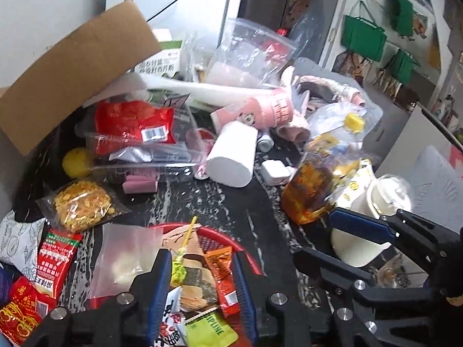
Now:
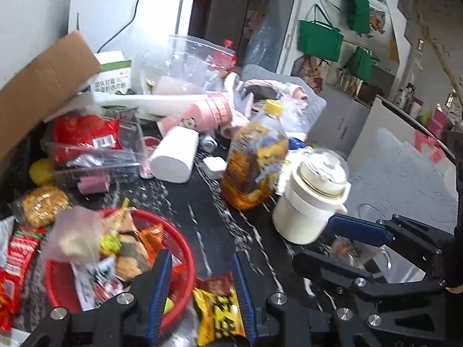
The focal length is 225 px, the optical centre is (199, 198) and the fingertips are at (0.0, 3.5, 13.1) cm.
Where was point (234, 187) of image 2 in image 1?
[300, 202]
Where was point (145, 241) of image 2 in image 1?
[212, 267]
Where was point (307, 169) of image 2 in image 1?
[379, 195]
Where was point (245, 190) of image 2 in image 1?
[311, 206]
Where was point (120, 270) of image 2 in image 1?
[183, 300]
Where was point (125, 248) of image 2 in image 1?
[190, 275]
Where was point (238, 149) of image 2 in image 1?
[311, 163]
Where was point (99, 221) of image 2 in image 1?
[157, 239]
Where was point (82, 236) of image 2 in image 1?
[137, 259]
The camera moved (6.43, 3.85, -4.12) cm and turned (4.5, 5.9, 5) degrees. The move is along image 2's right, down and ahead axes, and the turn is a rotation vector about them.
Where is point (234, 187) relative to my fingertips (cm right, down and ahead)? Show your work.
In image 1: (300, 202)
Lens distortion: too large to triangulate
Depth by eye ~ 38.6 cm
Right of the camera = (x - centre x) * depth / focal length = (234 - 199) * 38.6 / 225 = 6.0 cm
Down from the camera = (y - centre y) * depth / focal length = (187 - 198) * 38.6 / 225 = -1.9 cm
Offset = (right, down, depth) - fingertips = (6.0, -1.9, 38.6) - (0.0, 3.5, 13.1) = (6.0, -5.4, 25.5) cm
If I closed now, would that point be between the fingertips? no
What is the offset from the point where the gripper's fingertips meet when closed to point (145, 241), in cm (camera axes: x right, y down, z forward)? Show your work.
In image 1: (212, 267)
Lens distortion: small
Corrected for the turn = (212, 267) rotated by (-4.5, -5.9, -5) degrees = (196, 286)
Parallax in x = 196 - 145 = 51 px
Pixels from centre = 196 - 199 = -3 px
Depth = (focal length * move right - pixels from centre * move ahead) / parallax = (225 * 6.43 - (-3) * (-4.12)) / 51 = (1446.75 - 12.36) / 51 = 1434.39 / 51 = 28.1 cm
Right of the camera ~ -7.0 cm
Down from the camera ~ 5.5 cm
Offset = (right, down, depth) - fingertips = (-7.0, 5.5, 28.1) - (0.0, 3.5, 13.1) = (-7.0, 2.0, 15.0) cm
If I closed now, would that point be between the fingertips? no
